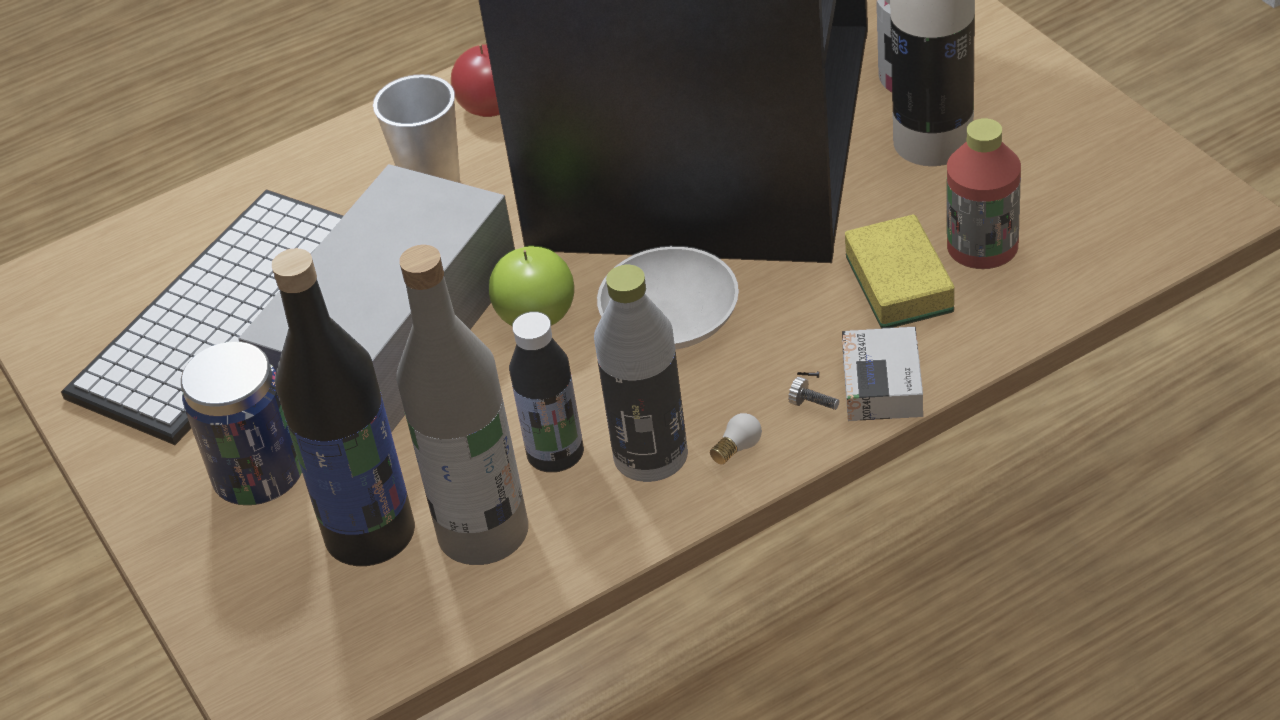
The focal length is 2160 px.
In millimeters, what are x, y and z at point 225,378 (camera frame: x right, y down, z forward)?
(-335, 15, 1749)

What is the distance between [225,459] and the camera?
1771mm

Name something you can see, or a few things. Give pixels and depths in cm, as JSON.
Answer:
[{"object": "cup", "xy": [420, 125], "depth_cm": 198.5}, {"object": "sponge", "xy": [899, 272], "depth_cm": 189.4}]

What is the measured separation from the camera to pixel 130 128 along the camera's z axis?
10.990 ft

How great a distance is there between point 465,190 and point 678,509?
376 millimetres

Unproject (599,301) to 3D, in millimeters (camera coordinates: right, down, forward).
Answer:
(-36, -52, 1907)

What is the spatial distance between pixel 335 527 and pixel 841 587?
0.982 meters

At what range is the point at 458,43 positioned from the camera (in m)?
3.421

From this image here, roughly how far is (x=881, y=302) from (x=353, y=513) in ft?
1.620

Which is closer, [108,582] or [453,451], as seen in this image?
[453,451]

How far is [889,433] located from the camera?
5.917 ft

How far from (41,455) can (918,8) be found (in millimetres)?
1474

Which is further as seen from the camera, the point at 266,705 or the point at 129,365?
the point at 129,365

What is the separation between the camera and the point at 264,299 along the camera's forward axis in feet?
6.477

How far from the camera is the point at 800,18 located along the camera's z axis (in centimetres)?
177.0

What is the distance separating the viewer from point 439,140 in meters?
2.009

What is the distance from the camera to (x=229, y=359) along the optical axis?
5.790ft

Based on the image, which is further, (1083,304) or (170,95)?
(170,95)
